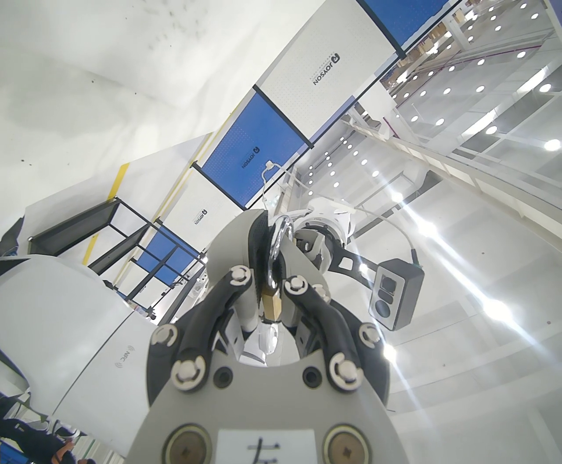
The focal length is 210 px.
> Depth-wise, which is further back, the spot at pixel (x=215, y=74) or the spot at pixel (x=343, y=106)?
the spot at pixel (x=343, y=106)
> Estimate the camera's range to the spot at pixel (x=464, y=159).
6.26 meters
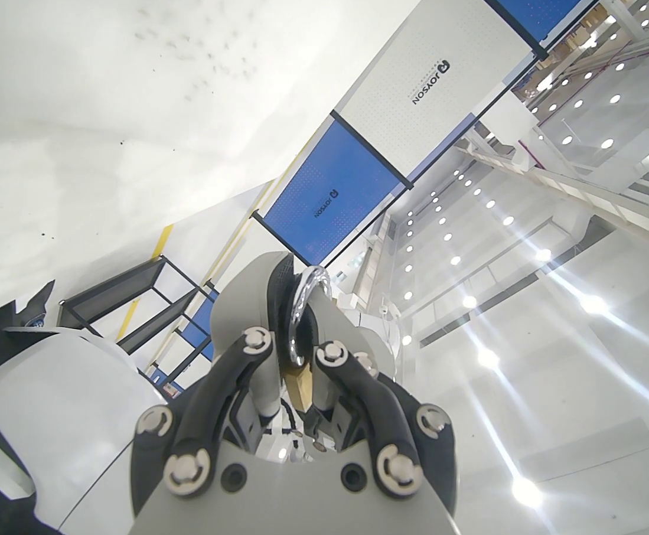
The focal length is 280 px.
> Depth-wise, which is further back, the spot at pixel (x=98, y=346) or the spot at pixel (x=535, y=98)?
the spot at pixel (x=535, y=98)
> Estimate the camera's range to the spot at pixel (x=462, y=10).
2.29 meters
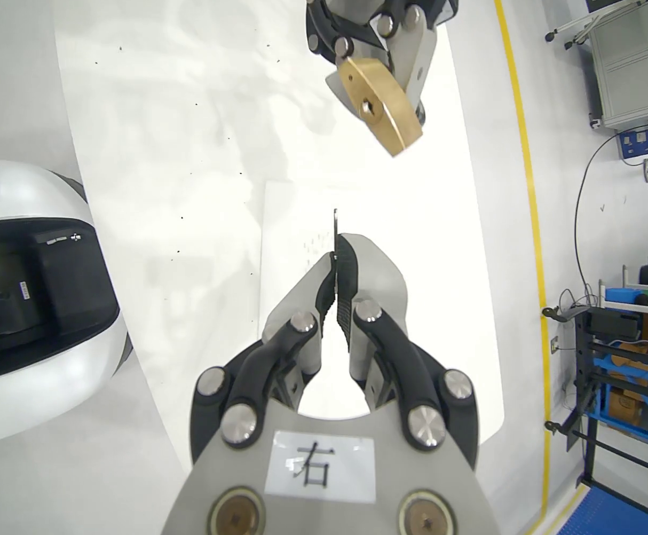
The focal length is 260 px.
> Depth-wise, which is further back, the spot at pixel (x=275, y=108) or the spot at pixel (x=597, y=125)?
the spot at pixel (x=597, y=125)
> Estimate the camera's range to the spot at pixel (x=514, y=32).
1.59 meters
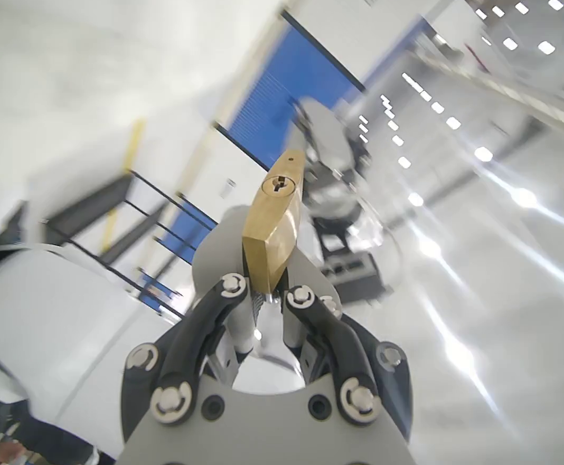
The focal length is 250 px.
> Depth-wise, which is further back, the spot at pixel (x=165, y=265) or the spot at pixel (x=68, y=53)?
the spot at pixel (x=165, y=265)
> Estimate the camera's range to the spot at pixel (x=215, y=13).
0.30 meters
